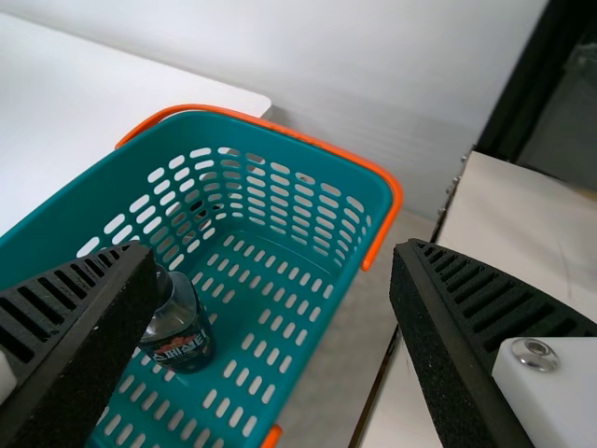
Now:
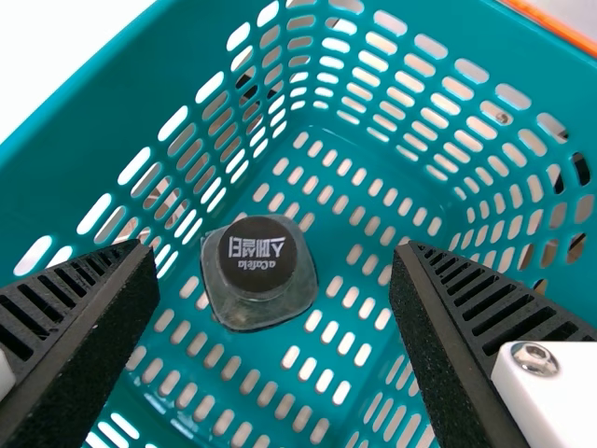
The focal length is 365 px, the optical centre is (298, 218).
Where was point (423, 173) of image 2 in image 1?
[313, 252]
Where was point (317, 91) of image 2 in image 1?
[232, 205]
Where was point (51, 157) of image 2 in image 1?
[36, 235]
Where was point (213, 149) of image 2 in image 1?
[149, 243]
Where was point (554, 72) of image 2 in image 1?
[340, 172]
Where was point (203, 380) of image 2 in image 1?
[138, 421]
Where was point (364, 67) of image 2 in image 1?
[252, 186]
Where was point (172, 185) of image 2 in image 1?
hidden
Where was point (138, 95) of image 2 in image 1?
[89, 206]
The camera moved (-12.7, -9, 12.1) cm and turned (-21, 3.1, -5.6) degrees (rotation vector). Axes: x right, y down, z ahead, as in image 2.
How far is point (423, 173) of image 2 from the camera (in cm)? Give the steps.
Same point in image 1: (313, 252)
Lens distortion: small
Corrected for the turn = (313, 252) rotated by (21, -3.1, 5.6) degrees = (296, 116)
Parallax in x = 296 - 423 = -127 px
Pixels from centre = 296 - 298 = -2 px
Depth = (focal length × move right - pixels from centre × move ahead) / parallax = (365 × (-12.7) - (-2) × 12.1) / (-127) = (-4635.5 - (-24.2)) / (-127) = -4611.3 / (-127) = 36.3 cm
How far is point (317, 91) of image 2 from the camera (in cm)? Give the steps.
Same point in image 1: (232, 205)
Lens distortion: small
Corrected for the turn = (232, 205) rotated by (21, -3.1, 5.6) degrees = (213, 53)
Parallax in x = 213 - 317 = -104 px
Pixels from centre = 213 - 298 = -85 px
Depth = (focal length × move right - pixels from centre × move ahead) / parallax = (365 × (-12.7) - (-85) × 12.1) / (-104) = (-4635.5 - (-1028.5)) / (-104) = -3607 / (-104) = 34.7 cm
